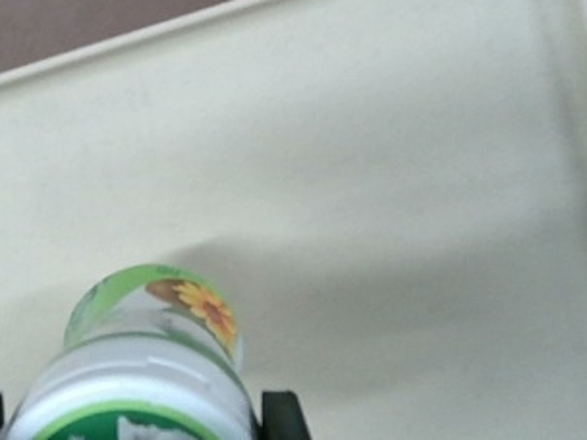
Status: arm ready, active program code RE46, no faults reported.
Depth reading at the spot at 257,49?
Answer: 25.6 cm
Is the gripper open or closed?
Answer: The gripper looks open, with its dark fingertips apart at the bottom edge of the view.
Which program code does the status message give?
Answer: Program code RE46
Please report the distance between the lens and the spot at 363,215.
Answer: 27.2 cm
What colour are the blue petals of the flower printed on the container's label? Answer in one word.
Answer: Orange
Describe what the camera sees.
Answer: A white and green container with a flower on its label is at the lower left, between dark gripper tips. Behind it is a plain, pale off-white surface with soft shadows and a raised edge. A strip of brownish surface shows beyond it in the upper left corner.
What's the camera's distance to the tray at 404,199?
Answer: 27.2 cm
